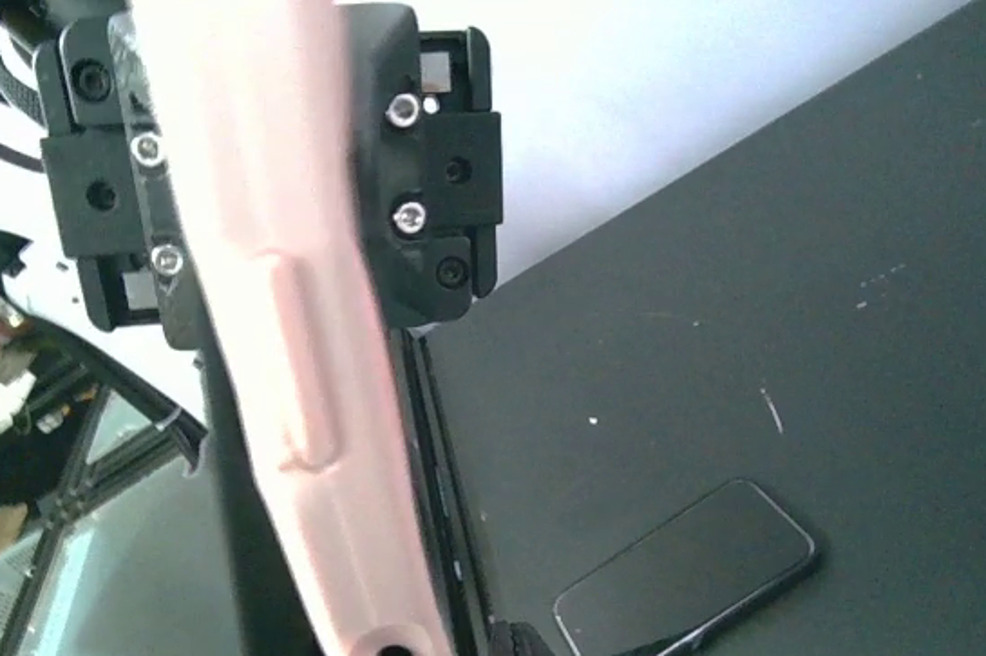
Query: If the image were mistakenly rotated 180 degrees, which side of centre would the pink case seen at (x=245, y=58) land on, left or right?
A) left
B) right
Result: B
Query: If the robot shifts sideways to the camera's left, does it go away from or toward the black phone?
A) toward
B) away from
Result: B
